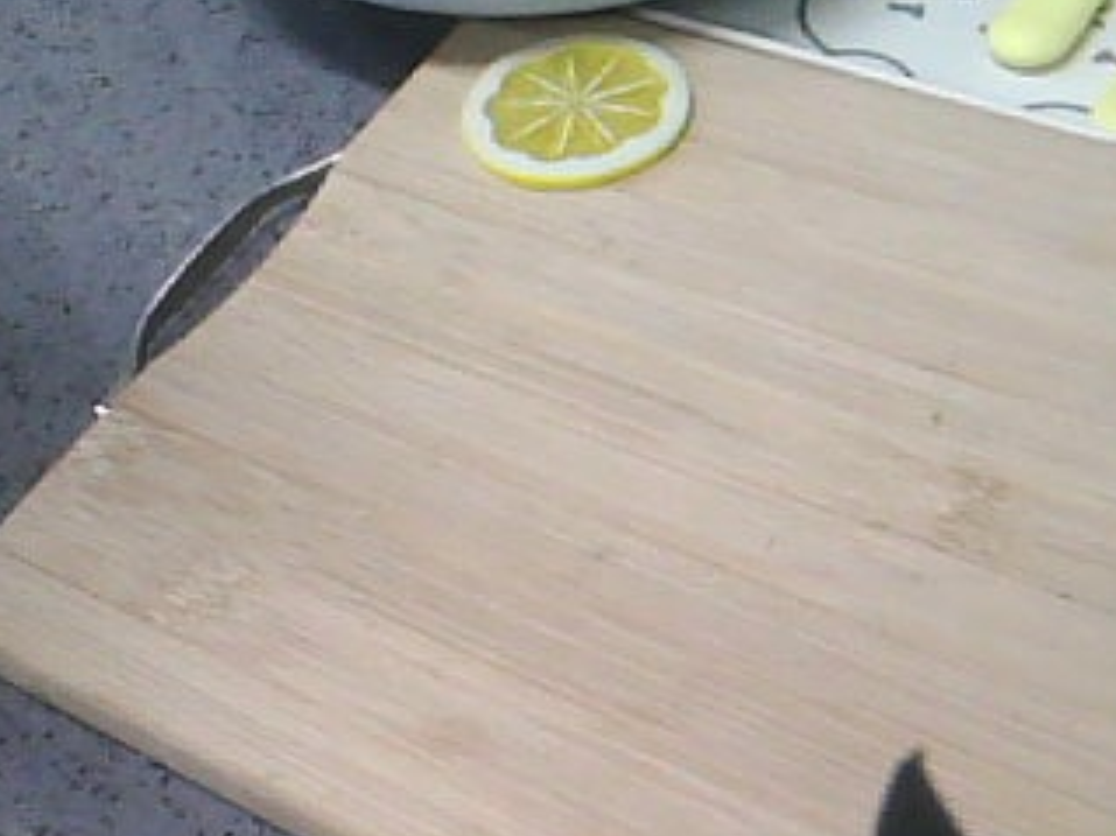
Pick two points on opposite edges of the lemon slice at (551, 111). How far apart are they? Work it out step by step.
Real size: about 5.7 cm
Opposite edges: (463, 111), (687, 111)
Size in the image = 687 - 463 = 224 px
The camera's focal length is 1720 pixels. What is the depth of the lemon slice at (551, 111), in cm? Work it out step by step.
Distance from the camera = focal length * real size / size in the image = 1720 * 5.7 / 224 = 43.8 cm
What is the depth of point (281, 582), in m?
0.363
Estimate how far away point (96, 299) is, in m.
0.448
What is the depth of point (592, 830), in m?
0.318
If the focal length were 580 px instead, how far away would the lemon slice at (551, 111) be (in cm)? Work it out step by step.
Distance from the camera = focal length * real size / size in the image = 580 * 5.7 / 224 = 14.8 cm
